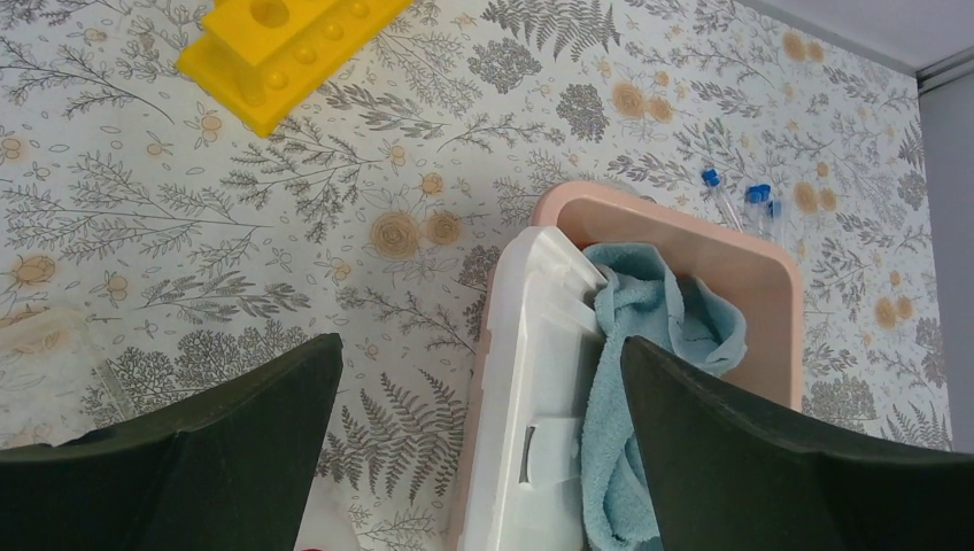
Query: Left or right: which way must the jaws travel to line up with the lid @ (x=525, y=398)?
Result: right
Query: Is the lid @ (x=525, y=398) still farther away than 0.8 centimetres along the line the tool tip is pointing?
Result: Yes.
